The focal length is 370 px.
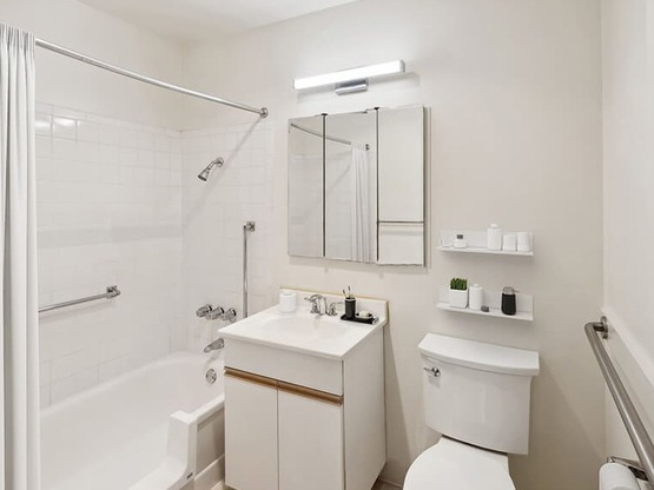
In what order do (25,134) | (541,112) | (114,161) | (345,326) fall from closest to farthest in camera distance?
(25,134) < (541,112) < (345,326) < (114,161)

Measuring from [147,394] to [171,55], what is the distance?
221cm

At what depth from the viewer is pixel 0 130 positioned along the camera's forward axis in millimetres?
1077

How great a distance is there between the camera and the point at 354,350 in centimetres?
162

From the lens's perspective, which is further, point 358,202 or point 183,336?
point 183,336

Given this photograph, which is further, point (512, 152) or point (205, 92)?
point (205, 92)

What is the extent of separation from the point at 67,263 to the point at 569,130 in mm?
2526

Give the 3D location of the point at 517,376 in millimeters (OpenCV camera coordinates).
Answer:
(764, 525, 1436)

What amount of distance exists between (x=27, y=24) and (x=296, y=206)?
1.55 metres

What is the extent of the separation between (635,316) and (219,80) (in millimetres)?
2483

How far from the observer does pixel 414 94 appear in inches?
71.2

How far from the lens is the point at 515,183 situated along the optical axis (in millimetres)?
1598

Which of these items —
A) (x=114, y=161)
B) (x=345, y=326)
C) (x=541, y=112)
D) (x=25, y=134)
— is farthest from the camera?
(x=114, y=161)

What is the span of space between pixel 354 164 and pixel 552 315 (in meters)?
1.19

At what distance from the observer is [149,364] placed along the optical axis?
2.44 metres

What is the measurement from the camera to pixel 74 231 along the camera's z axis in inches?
81.5

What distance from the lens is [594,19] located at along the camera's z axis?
144 cm

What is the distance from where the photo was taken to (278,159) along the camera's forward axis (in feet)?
7.29

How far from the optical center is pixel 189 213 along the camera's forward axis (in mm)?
2609

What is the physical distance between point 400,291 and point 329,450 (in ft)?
2.62

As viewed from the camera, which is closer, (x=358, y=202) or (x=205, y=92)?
(x=358, y=202)

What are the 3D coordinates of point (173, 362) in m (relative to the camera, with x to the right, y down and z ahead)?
(-1.01, 0.78, 2.50)

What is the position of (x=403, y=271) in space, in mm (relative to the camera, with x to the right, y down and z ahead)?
(395, 136, 1873)
